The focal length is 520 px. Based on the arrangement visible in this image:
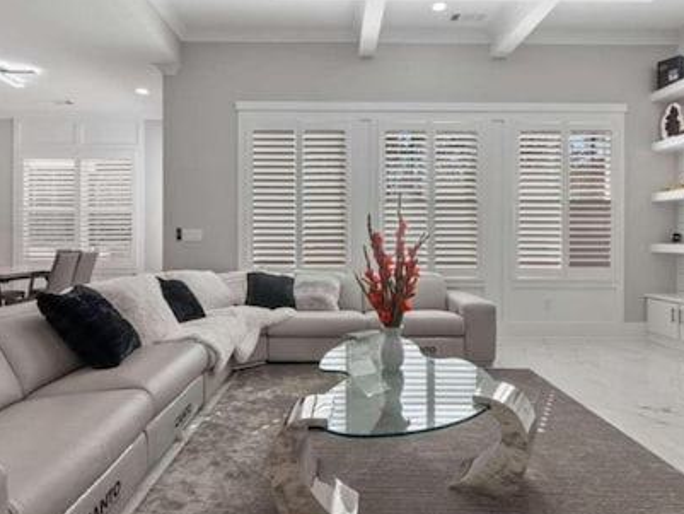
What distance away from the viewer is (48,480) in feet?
4.63

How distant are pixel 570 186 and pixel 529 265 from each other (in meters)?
0.92

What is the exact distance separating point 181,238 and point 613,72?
15.8 ft

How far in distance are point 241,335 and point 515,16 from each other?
143 inches

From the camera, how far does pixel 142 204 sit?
300 inches

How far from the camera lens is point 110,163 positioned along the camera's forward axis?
24.8ft

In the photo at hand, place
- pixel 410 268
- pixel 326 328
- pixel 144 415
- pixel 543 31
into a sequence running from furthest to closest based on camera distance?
1. pixel 543 31
2. pixel 326 328
3. pixel 410 268
4. pixel 144 415

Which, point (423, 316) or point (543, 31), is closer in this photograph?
point (423, 316)

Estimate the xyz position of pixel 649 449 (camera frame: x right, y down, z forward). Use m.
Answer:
(1.49, 0.93, 2.56)

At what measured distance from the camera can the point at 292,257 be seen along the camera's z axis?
537cm

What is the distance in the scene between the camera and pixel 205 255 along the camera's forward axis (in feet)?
17.7

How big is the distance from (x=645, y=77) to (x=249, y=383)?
502 cm

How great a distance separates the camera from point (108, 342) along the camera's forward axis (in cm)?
248

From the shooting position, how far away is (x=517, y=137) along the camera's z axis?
5404 millimetres

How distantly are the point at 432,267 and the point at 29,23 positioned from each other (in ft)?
14.0

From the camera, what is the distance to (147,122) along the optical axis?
765 centimetres

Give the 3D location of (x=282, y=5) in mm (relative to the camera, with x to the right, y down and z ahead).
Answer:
(-549, -2293, 4708)

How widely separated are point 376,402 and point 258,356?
2.26m

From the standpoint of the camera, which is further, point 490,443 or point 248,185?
point 248,185

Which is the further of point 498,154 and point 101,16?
point 498,154

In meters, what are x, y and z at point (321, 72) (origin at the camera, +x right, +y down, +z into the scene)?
(-0.22, -1.92, 5.37)

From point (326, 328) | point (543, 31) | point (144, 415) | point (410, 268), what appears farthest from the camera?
point (543, 31)

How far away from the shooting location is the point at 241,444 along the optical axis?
258 cm
